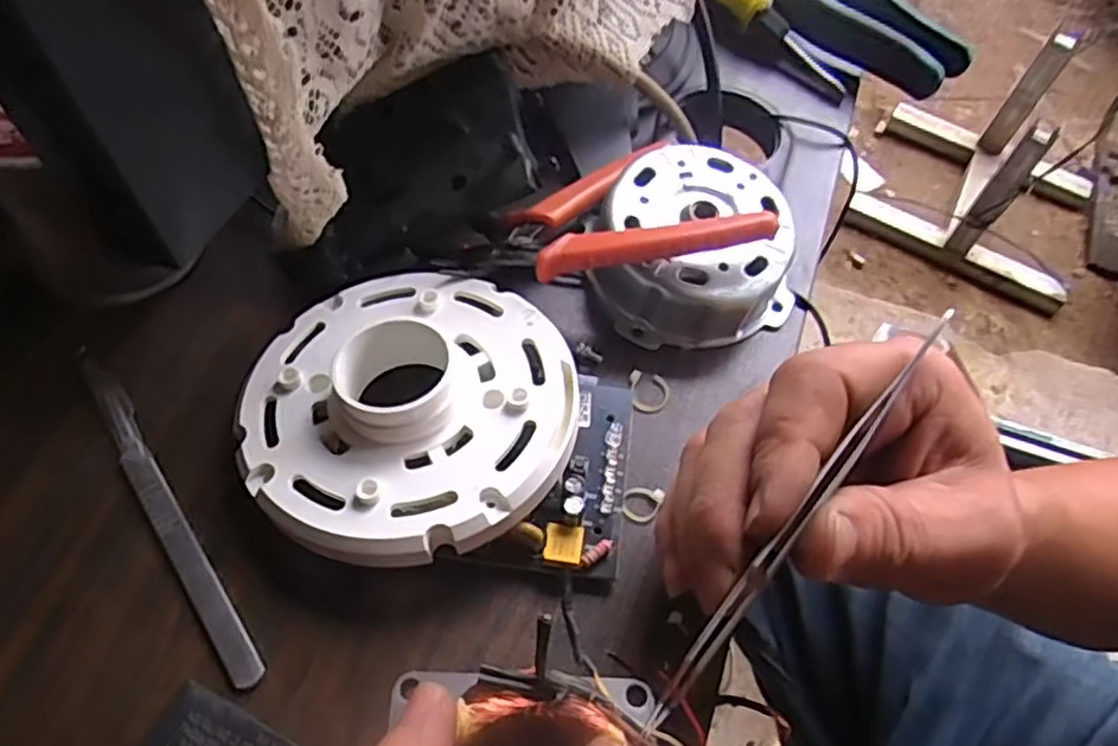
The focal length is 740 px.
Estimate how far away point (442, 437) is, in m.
0.24
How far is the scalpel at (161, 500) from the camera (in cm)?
24.5
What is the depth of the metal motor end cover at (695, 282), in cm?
29.5
